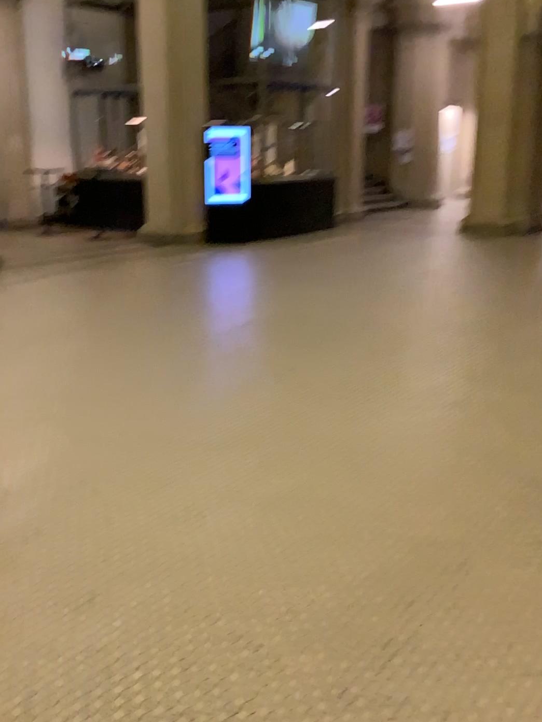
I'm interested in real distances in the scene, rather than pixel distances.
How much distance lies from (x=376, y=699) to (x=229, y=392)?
2833 millimetres

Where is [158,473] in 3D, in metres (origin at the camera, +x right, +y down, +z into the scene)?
(-0.51, 0.52, 3.78)

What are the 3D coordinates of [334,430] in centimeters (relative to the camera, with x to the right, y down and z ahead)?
(33, 37, 435)

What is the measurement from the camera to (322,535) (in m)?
3.22

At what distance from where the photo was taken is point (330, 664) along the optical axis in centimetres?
244

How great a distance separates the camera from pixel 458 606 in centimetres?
275

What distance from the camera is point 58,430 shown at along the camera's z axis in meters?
4.32

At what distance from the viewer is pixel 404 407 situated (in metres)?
4.68

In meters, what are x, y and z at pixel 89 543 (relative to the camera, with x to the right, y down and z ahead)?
(-0.69, 0.70, 3.12)

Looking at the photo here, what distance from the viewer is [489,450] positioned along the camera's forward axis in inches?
160

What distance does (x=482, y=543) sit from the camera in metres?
3.17

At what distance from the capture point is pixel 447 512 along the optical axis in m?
3.43

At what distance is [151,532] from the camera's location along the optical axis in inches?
127

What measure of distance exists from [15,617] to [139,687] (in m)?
0.57
